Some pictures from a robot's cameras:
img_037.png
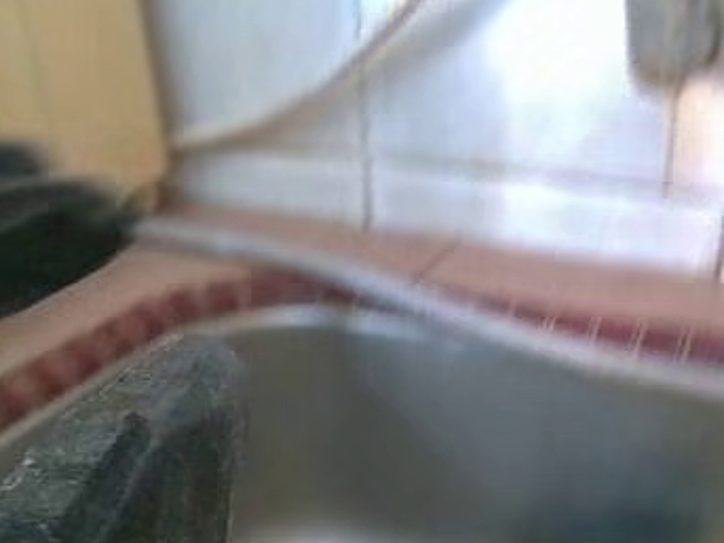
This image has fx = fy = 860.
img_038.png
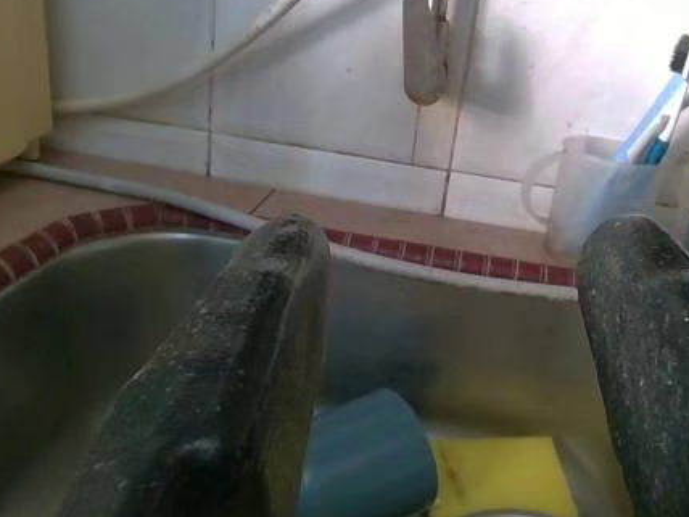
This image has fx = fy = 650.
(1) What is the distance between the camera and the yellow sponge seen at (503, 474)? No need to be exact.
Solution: 43 cm.
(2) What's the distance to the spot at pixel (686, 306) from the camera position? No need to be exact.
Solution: 7 cm.
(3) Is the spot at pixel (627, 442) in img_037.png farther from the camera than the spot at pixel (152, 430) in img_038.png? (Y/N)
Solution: Y.
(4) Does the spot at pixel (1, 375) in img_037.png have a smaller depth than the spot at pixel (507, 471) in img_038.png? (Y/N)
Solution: Y.
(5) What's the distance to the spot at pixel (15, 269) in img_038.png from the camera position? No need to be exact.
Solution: 37 cm.
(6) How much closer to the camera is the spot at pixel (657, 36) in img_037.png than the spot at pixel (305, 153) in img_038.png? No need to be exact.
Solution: 20 cm.
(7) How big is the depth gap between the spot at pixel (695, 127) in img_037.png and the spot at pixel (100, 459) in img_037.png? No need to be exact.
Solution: 30 cm.
